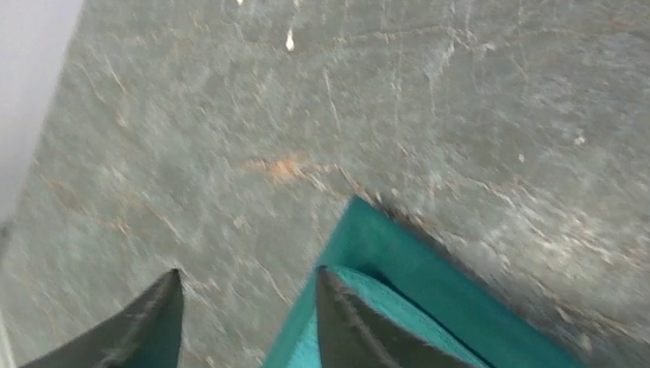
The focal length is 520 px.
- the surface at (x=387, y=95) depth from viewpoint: 197mm
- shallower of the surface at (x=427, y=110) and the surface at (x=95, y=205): The surface at (x=427, y=110)
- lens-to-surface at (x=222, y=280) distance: 247mm
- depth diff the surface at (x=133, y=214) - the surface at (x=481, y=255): 141mm
